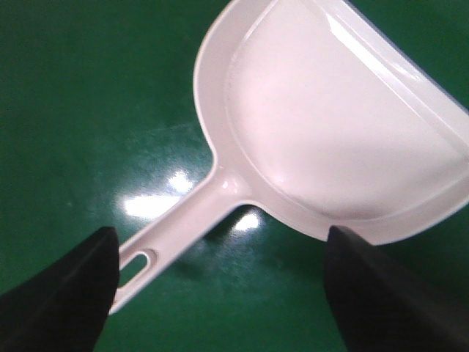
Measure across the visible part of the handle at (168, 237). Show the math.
Actual span ≈ 2.7 cm
Opposite edges: (155, 222), (181, 252)
Span in the image = √((181 − 155)² + (252 − 222)²) = 40 px
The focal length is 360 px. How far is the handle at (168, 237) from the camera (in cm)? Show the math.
Distance = focal length × actual span / span in the image = 360 × 2.7 / 40 = 24.3 cm
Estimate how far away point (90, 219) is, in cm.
34.4
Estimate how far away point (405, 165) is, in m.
0.286
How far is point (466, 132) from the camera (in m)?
0.276
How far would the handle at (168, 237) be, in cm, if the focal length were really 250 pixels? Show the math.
Distance = focal length × actual span / span in the image = 250 × 2.7 / 40 = 16.9 cm
